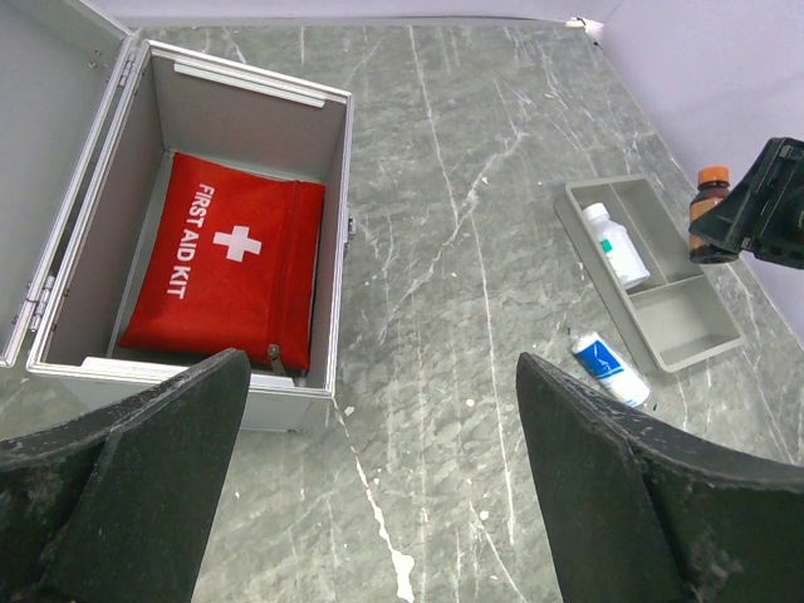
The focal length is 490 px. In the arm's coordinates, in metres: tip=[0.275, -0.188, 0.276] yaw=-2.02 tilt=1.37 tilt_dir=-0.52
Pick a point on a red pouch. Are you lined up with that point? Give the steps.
Red pouch: at (228, 283)
Where the gripper would land if lowered straight down: (291, 483)
Error right in the image ≈ -0.070 m
Error up in the image ≈ 0.135 m
Image right, in the arm's axes = (cos(yaw), sin(yaw)) = (cos(-2.02), sin(-2.02)) = (-0.434, -0.901)
Image up, in the arm's axes = (-sin(yaw), cos(yaw)) = (0.901, -0.434)
Move = error right × image right + error up × image up = -0.070 × (-0.434, -0.901) + 0.135 × (0.901, -0.434) = (0.152, 0.004) m
New position = tip + move = (0.275, -0.188) + (0.152, 0.004) = (0.427, -0.184) m
Distance to move = √(0.152² + 0.004²) = 0.152 m
Lined up (within 0.02 m)? 0.152 ≥ 0.02, so no
